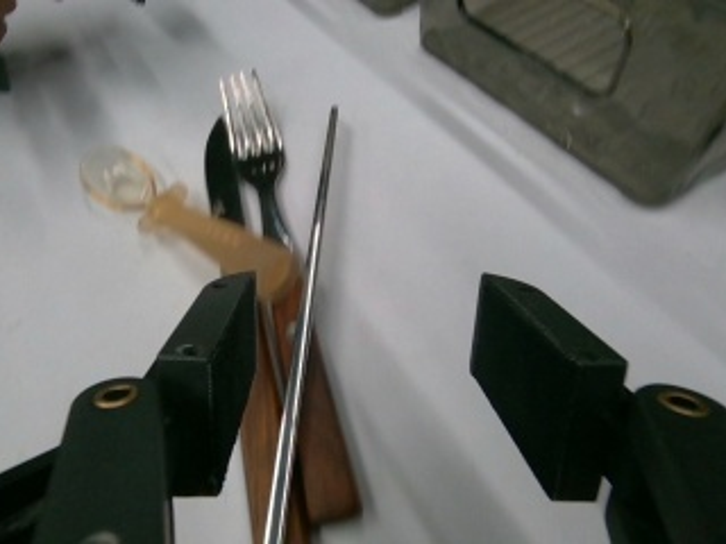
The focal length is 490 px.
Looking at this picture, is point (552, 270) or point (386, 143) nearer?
point (552, 270)

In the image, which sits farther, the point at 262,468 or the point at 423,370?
the point at 423,370

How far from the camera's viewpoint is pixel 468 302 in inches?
7.10

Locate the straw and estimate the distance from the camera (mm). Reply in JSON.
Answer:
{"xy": [309, 282], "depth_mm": 183}

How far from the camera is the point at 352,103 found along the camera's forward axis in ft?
0.808

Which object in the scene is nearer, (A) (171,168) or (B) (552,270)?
(B) (552,270)

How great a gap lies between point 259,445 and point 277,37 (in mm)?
237

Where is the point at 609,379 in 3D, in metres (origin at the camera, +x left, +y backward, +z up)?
(-0.035, -0.074, -0.015)

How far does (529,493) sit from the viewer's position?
14.6 centimetres

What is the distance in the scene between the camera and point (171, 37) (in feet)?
0.983

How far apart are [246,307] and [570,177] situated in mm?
162

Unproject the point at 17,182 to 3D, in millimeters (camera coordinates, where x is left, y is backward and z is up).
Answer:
(181, -241, 47)

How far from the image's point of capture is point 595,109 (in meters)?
0.190

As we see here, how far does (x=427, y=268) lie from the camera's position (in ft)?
0.621

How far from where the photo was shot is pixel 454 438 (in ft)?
0.509

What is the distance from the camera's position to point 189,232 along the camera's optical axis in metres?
0.186

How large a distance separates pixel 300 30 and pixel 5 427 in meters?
0.251

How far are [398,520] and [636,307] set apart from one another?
106 millimetres
